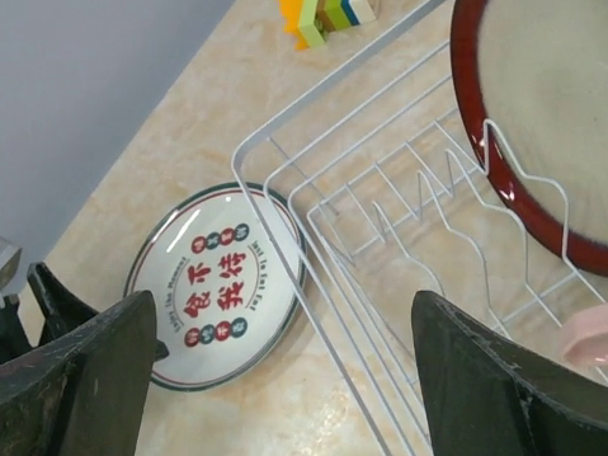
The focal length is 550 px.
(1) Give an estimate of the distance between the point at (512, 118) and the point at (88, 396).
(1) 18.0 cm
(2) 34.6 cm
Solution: 2
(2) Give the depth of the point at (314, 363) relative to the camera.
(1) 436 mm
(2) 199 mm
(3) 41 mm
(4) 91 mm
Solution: 1
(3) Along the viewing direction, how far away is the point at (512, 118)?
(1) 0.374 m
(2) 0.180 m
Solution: 1
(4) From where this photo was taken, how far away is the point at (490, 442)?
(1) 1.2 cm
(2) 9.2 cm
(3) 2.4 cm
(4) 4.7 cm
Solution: 2
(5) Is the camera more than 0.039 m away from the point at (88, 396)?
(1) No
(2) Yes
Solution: 2
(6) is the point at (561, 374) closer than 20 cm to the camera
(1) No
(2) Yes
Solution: 2
